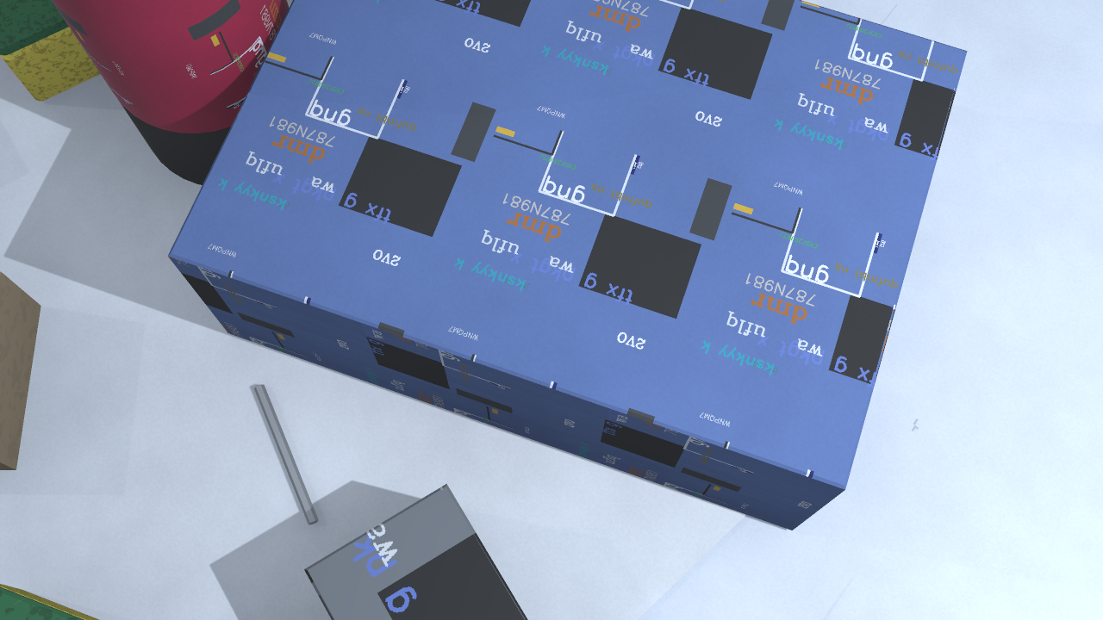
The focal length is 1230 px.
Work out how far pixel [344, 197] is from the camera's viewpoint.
33.5 cm

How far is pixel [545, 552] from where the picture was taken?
37.4 cm

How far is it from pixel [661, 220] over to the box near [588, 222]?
2.0 cm

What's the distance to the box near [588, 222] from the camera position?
33.3 cm

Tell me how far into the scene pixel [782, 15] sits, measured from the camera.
35.5 cm

